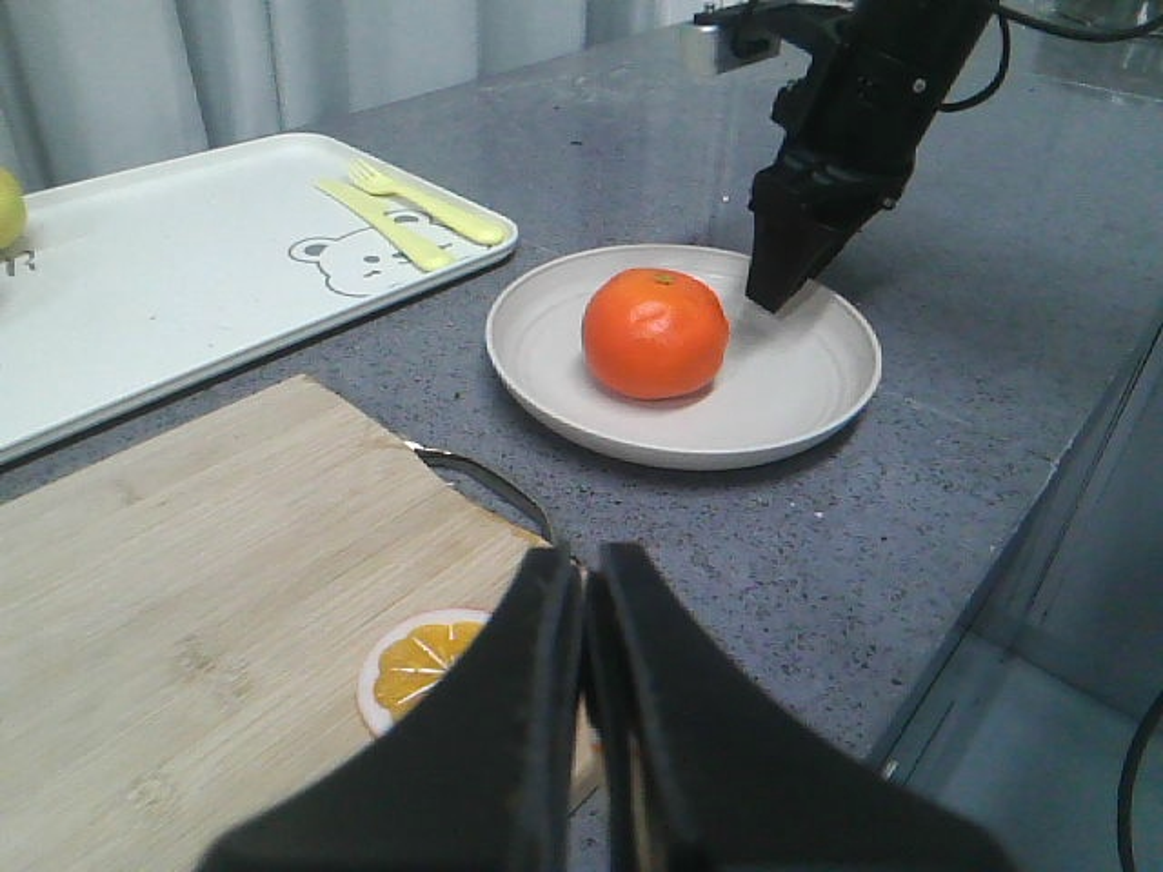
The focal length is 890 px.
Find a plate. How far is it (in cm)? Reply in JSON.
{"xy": [796, 376], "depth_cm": 46.7}
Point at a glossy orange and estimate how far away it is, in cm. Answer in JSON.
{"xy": [656, 331], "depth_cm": 41.5}
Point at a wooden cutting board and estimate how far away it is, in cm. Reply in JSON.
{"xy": [204, 585], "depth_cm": 32.1}
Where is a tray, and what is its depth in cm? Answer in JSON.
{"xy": [155, 277], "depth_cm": 53.1}
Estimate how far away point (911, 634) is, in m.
0.332
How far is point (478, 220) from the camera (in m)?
0.593
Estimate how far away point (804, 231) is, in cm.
45.0
